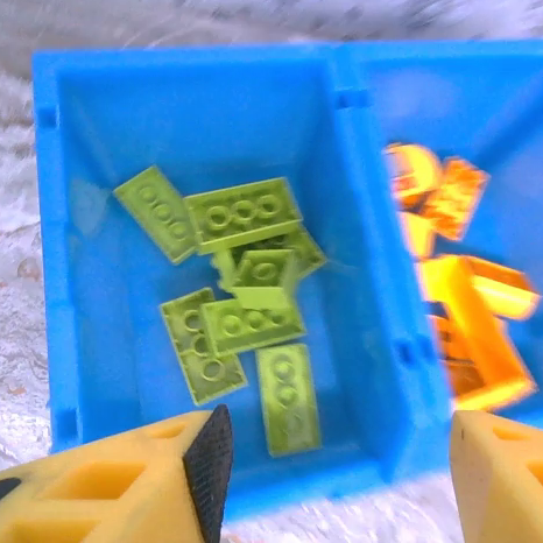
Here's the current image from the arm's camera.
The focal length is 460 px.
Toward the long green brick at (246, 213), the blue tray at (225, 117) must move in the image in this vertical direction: down.
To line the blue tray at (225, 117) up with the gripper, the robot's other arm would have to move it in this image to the right.
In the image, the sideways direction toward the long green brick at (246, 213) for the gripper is left.
